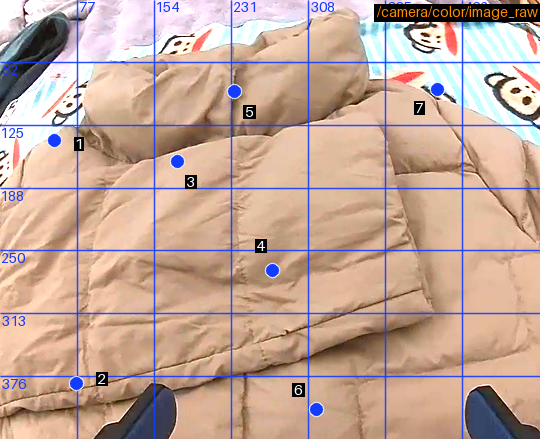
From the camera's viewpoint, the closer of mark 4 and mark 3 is mark 4.
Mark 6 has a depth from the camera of 14.7 centimeters.
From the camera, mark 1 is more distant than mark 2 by 10.1 centimeters.
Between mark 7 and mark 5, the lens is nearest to mark 5.
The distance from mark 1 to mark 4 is 23.6 centimeters.
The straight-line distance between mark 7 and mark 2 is 36.9 centimeters.
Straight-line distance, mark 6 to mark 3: 17.5 centimeters.
